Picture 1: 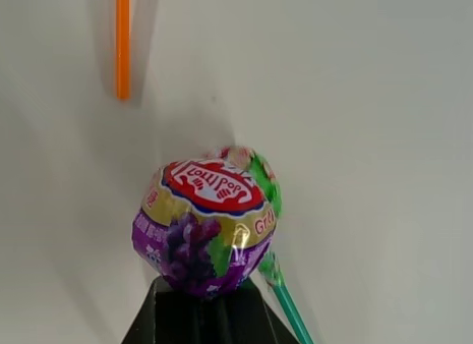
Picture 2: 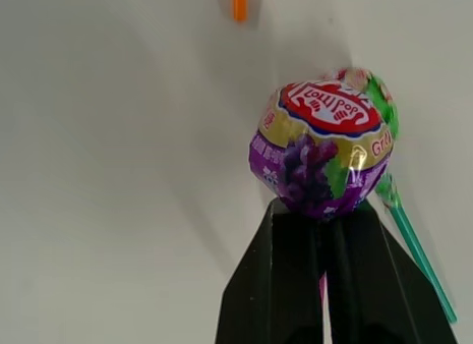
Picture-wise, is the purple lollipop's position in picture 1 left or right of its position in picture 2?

left

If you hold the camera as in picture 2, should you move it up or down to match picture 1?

up

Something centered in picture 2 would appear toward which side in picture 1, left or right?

left

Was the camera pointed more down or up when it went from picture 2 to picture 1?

up

